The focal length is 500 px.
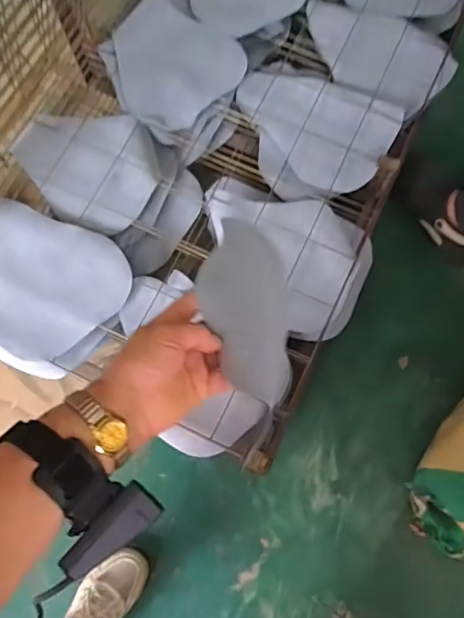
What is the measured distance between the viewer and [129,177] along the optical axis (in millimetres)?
955

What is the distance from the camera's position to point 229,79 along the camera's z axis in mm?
1010

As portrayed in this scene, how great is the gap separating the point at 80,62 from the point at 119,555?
100.4 centimetres

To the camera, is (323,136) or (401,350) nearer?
(323,136)

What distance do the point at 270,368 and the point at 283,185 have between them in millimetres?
369

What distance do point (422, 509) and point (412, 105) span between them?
792 millimetres

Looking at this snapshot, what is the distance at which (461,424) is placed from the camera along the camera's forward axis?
92.1 centimetres

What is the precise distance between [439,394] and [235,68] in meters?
0.802

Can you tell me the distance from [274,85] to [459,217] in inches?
18.74

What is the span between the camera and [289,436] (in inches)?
39.82

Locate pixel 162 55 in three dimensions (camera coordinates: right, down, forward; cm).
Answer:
(-14.0, -50.9, 99.5)

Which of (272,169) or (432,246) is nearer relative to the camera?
(272,169)

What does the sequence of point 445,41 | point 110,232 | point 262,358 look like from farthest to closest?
1. point 445,41
2. point 110,232
3. point 262,358

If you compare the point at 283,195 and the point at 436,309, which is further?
the point at 436,309

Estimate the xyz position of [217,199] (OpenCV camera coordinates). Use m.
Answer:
(-0.027, -0.206, 0.943)

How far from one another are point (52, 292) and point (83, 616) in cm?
56.5

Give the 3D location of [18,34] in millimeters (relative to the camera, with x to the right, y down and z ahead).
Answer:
(-351, -452, 819)

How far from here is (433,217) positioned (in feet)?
3.573

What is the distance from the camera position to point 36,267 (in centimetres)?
87.9

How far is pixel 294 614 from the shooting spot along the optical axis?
971mm

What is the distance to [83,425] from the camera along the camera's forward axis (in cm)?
34.6

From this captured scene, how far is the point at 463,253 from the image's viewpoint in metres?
1.088

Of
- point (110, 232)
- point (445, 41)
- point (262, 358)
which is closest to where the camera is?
point (262, 358)
